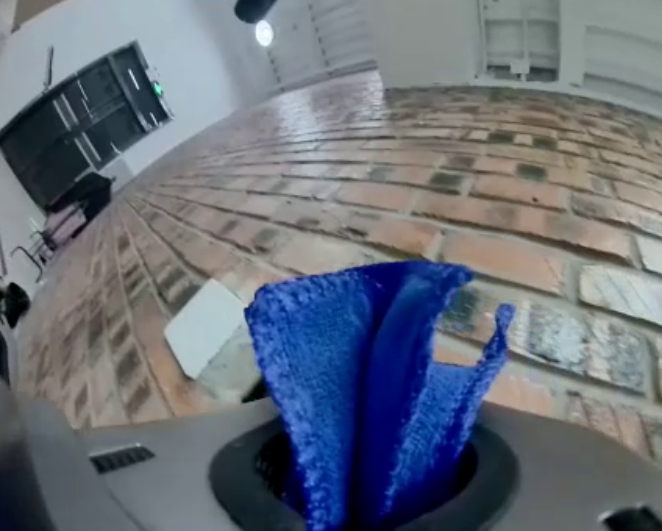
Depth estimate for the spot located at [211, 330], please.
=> 22.7cm
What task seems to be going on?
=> Possibly handling or moving a cloth
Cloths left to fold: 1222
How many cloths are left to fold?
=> 1222 cloths
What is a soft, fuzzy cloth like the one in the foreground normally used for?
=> It is normally used for wiping or drying surfaces.
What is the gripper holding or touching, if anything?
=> A blue cloth
